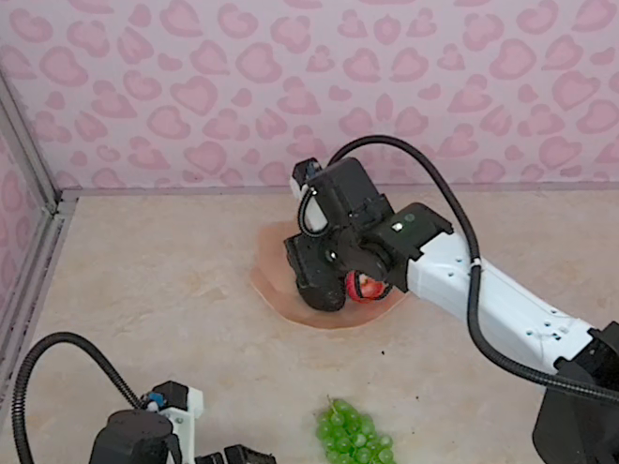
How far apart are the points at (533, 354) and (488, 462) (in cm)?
36.4
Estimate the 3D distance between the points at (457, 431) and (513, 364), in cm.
44.7
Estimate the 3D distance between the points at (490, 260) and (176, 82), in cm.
57.4
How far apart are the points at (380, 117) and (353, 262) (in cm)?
44.6
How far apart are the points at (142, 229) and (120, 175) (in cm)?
12.3
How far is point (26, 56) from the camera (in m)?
1.065
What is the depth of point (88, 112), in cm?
114.5
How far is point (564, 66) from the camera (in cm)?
108.1
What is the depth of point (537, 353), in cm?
60.2
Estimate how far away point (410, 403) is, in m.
0.974
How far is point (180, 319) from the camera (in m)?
1.070
